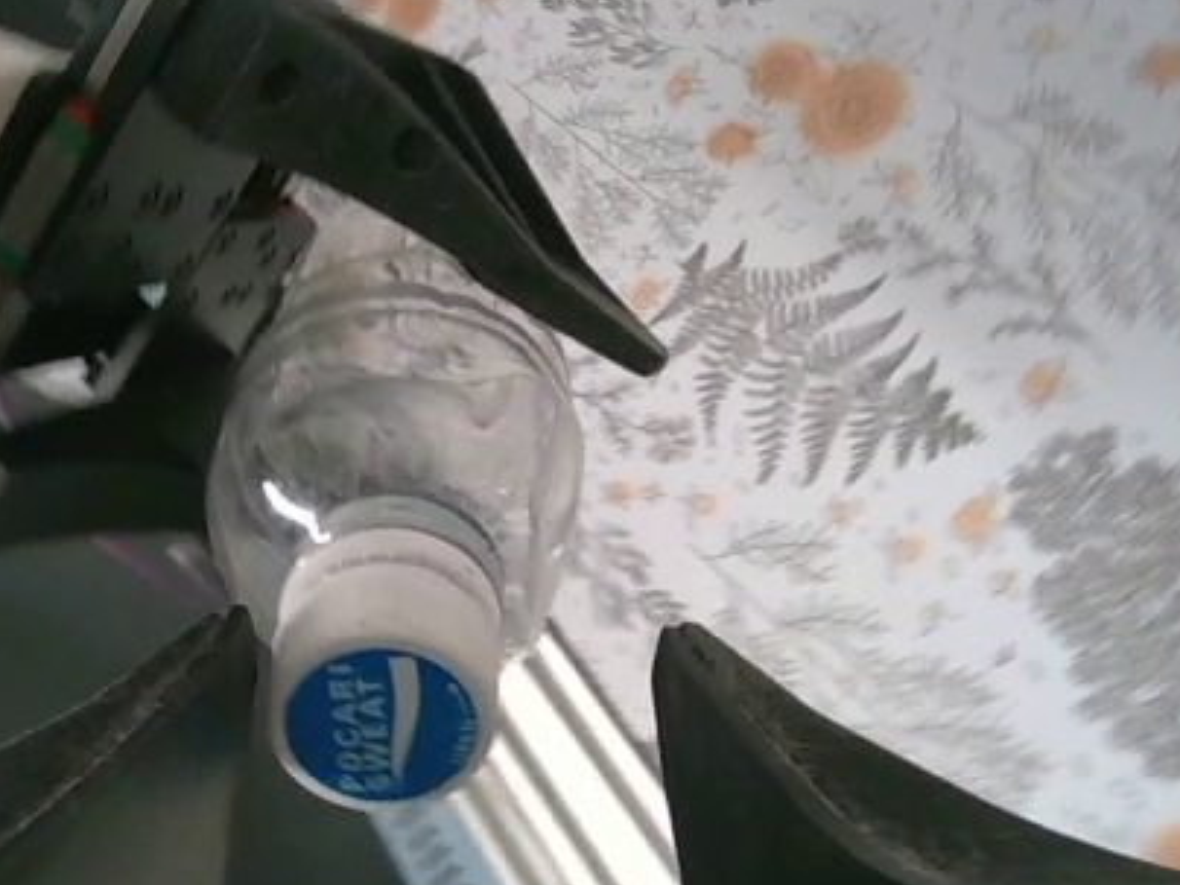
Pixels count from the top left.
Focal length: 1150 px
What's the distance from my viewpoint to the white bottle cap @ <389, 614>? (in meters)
About 0.14 meters.
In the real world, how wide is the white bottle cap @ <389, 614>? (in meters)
About 0.03 meters.
